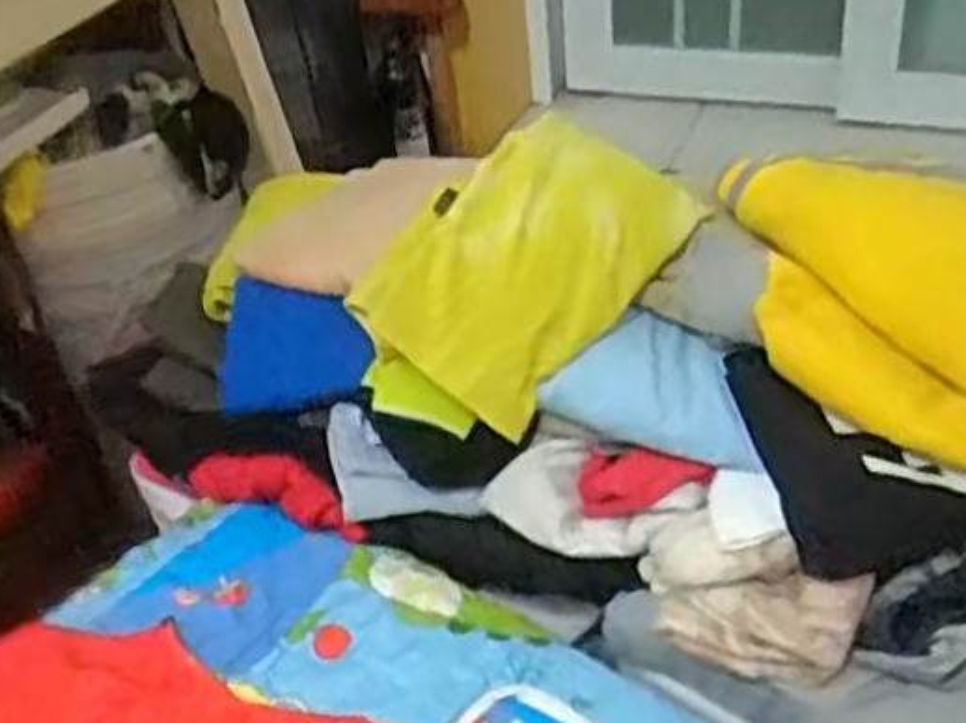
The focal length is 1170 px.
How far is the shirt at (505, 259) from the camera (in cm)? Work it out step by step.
Endpoints: (621, 148), (397, 416)
Physical size ≈ 23.4 cm
Size in the image = √((621 - 397)² + (416 - 148)²) = 349 px
Depth = focal length · physical size / size in the image = 1170 · 23.4 / 349 = 78.4 cm
